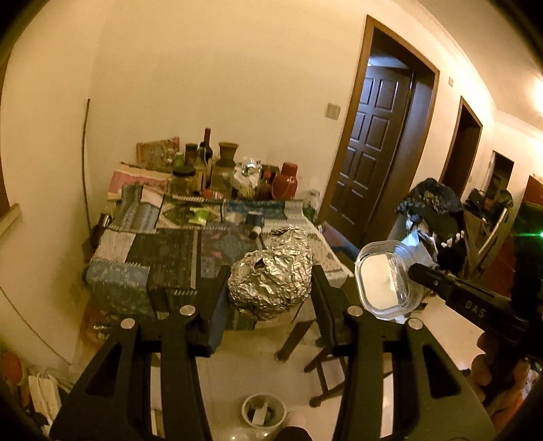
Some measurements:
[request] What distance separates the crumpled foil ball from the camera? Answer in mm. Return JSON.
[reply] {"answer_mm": 104}
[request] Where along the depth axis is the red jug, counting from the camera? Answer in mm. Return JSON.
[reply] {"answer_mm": 847}
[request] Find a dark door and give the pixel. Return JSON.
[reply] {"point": [369, 149]}
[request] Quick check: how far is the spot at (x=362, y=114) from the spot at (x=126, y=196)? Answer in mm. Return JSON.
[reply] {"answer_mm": 2146}
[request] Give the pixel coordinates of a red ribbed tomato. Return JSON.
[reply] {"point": null}
